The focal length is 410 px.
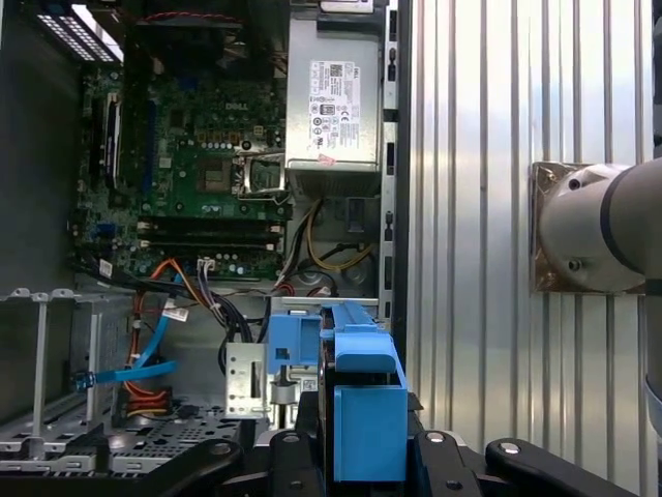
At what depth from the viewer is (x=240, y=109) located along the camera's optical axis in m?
0.483

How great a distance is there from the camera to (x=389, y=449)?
11.1 centimetres

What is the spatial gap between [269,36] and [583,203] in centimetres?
36.5

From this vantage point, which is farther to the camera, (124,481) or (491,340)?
(491,340)

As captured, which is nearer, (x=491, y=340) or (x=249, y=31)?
(x=249, y=31)

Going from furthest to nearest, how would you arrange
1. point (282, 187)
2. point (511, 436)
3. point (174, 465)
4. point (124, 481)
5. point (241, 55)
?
1. point (511, 436)
2. point (282, 187)
3. point (241, 55)
4. point (124, 481)
5. point (174, 465)

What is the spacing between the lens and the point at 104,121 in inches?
18.62

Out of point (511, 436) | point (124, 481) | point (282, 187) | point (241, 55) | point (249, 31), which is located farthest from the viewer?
point (511, 436)

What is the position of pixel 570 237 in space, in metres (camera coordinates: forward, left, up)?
(0.451, -0.268, 0.017)

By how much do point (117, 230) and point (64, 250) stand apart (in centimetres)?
5.8

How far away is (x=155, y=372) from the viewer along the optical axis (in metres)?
0.323

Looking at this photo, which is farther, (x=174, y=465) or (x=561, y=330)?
(x=561, y=330)

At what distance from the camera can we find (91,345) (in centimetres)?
33.9

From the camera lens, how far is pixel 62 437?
1.106ft

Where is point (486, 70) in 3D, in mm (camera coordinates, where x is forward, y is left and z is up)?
(513, -199, 230)

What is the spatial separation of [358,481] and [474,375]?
43.2 centimetres

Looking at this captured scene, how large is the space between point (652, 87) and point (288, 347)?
1.847 feet

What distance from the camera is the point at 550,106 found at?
513mm

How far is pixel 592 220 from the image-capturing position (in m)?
0.419

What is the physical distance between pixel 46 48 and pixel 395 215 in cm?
40.0

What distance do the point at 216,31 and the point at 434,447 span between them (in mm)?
372

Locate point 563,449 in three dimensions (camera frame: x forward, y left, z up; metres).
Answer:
(0.497, -0.287, -0.241)

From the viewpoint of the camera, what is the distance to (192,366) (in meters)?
0.485
